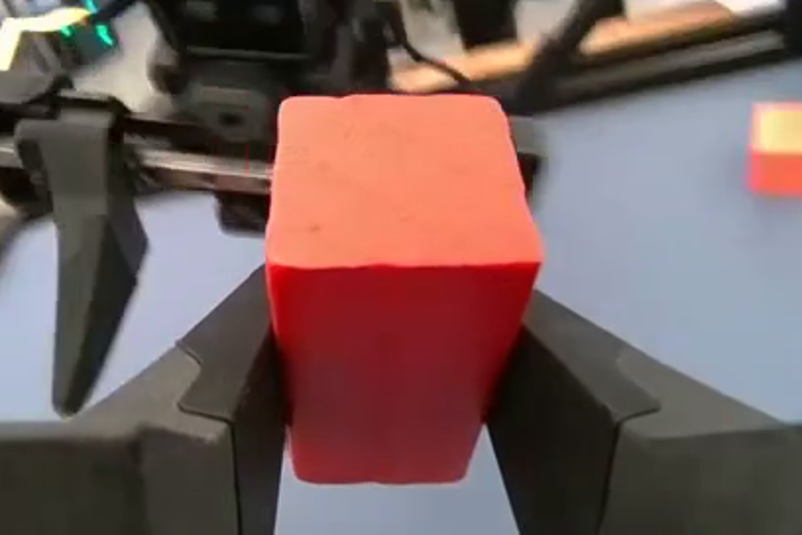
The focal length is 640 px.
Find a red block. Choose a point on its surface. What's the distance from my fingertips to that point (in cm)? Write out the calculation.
Where the fingertips would meet: at (376, 300), depth: about 11.0 cm
Red block: at (401, 282), depth: about 7.1 cm
Forward = object depth - fingertip depth = 7.1 - 11.0 = -3.9 cm
Right of the fingertips: about -0.1 cm
Down from the fingertips: about -0.9 cm
Distance = sqrt(forward^2 + right^2 + down^2) = sqrt((-3.9)^2 + (-0.1)^2 + (-0.9)^2) = 4.0 cm
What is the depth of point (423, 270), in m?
0.069
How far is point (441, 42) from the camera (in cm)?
82.0
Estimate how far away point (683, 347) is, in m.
0.311
